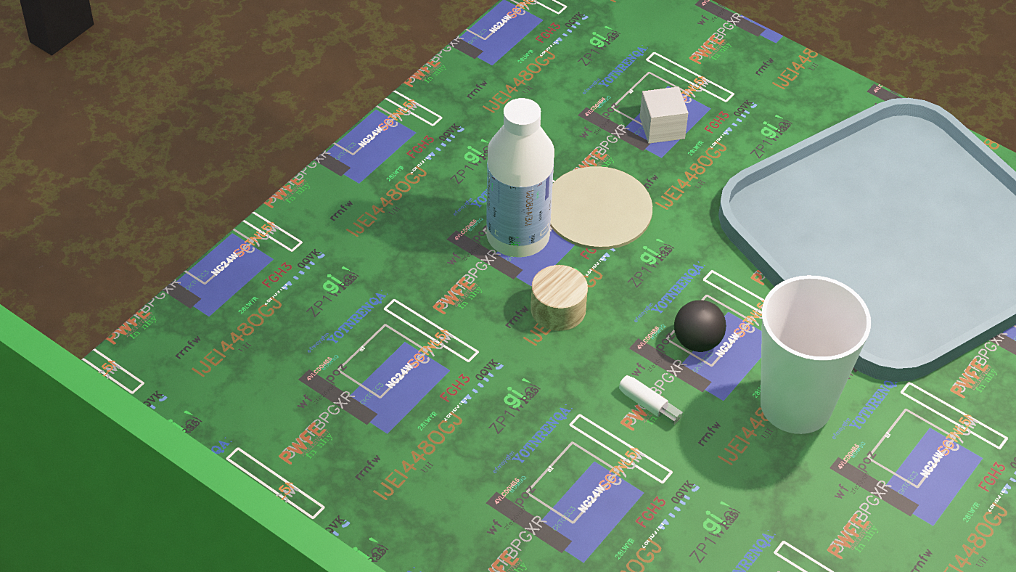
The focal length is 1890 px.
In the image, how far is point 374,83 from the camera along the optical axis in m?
2.963

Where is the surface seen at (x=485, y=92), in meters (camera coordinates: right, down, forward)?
(-0.021, -0.180, 1.750)

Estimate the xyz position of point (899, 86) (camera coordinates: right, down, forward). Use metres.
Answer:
(0.619, -0.316, 2.982)

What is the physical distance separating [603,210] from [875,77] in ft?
4.777

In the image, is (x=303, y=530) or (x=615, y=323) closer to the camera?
(x=303, y=530)

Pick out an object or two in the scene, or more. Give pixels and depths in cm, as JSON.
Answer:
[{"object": "coaster", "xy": [599, 207], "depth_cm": 165.5}, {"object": "cylinder", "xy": [559, 297], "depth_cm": 155.3}]

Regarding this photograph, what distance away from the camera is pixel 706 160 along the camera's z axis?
1699 mm

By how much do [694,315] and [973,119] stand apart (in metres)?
1.545

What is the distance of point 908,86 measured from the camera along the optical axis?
2982 mm

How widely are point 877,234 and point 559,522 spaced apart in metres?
0.409

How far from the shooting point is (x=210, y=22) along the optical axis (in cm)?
304.6

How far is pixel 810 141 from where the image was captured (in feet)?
5.549

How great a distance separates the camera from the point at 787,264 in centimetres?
161.8

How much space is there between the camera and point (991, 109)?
2.953m

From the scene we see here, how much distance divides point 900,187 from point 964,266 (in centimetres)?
10.1

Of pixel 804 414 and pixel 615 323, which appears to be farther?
pixel 615 323

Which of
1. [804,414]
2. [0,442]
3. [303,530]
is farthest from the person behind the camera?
[804,414]

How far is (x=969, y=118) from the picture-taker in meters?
2.938
